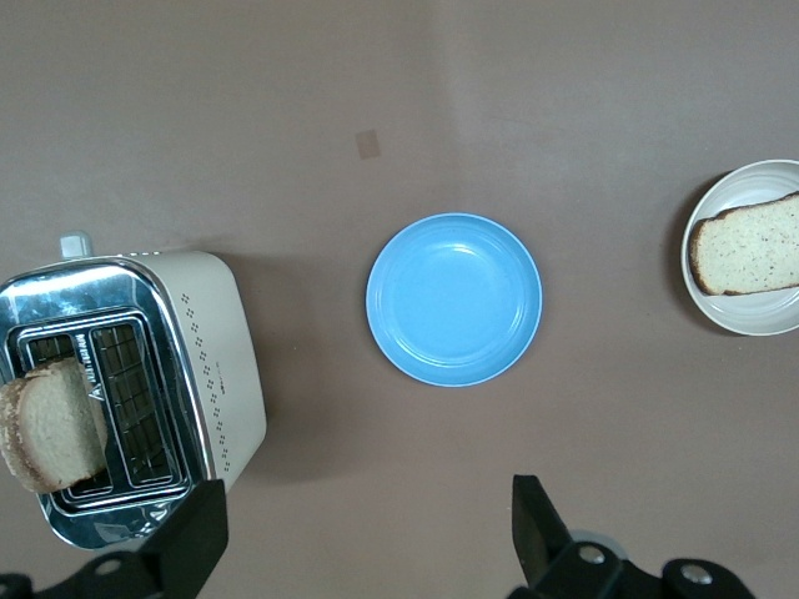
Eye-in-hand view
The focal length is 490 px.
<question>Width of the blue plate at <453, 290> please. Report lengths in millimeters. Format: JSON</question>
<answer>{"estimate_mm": 198}</answer>
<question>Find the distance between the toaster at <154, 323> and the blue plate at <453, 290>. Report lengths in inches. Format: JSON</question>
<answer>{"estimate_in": 12.3}</answer>
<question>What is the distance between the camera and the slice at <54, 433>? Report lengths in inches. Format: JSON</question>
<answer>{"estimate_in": 14.9}</answer>
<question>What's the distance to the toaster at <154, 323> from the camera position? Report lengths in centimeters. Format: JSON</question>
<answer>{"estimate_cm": 38.8}</answer>
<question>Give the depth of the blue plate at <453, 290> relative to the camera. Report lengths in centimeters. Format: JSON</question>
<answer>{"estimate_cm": 56.0}</answer>
